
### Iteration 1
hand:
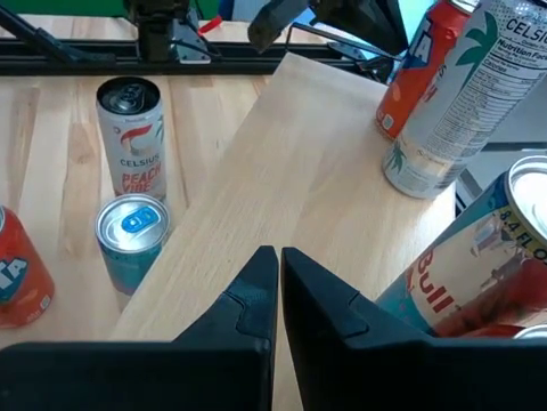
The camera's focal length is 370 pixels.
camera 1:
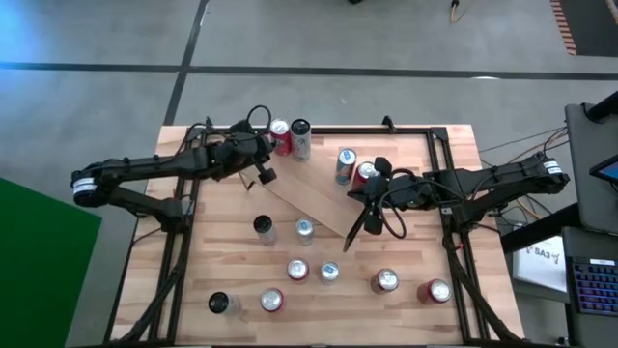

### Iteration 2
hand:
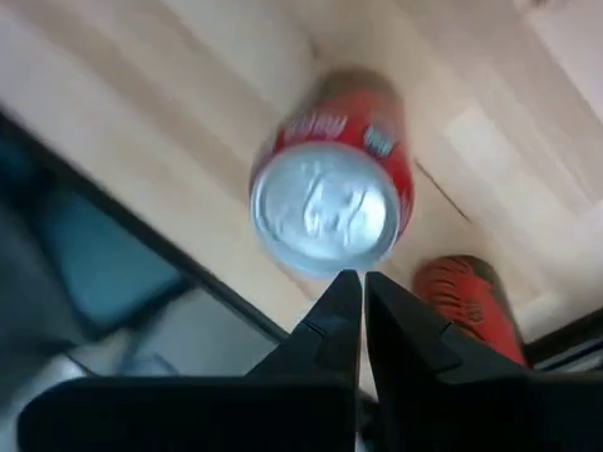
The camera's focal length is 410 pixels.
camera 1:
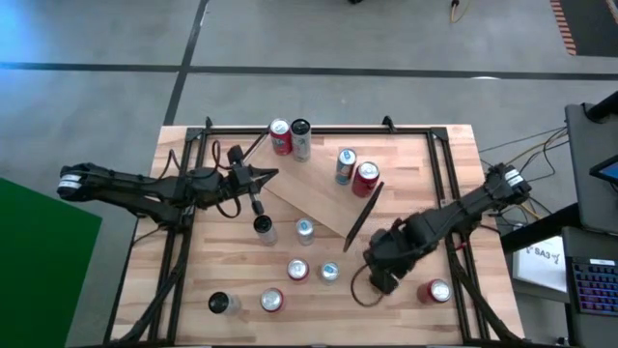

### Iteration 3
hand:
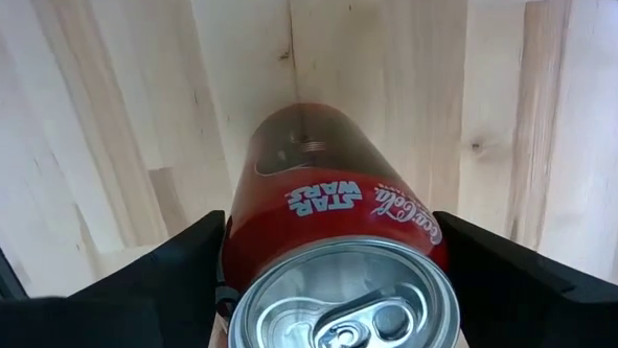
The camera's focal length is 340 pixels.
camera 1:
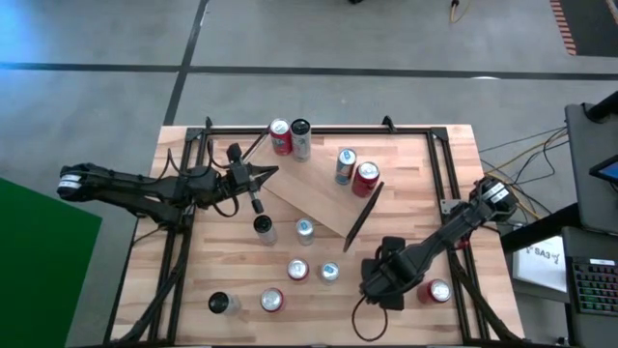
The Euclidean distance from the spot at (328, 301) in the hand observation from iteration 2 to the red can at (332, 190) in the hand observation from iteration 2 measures 6cm.
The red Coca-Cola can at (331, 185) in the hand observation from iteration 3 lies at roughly 8cm from the camera.
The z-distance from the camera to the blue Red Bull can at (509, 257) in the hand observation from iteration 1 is 13cm.
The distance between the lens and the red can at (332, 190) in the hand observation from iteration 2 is 14cm.
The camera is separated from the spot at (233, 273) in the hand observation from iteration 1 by 24cm.
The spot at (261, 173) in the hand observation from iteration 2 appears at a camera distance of 14cm.
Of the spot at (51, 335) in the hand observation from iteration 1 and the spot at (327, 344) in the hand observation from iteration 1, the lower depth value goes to the spot at (327, 344) in the hand observation from iteration 1.
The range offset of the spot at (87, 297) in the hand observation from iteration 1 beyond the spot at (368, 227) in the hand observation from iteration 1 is 7cm.
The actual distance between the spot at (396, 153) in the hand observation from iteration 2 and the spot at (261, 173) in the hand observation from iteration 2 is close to 5cm.
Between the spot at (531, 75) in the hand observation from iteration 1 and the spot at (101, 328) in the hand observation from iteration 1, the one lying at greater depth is the spot at (101, 328) in the hand observation from iteration 1.
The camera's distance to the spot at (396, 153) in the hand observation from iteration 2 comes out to 14cm.
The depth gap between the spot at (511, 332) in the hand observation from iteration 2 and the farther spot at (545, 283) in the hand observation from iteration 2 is 5cm.
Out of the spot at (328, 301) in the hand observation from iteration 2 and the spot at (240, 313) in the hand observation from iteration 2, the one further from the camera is the spot at (240, 313) in the hand observation from iteration 2.
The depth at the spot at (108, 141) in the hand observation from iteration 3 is 17cm.
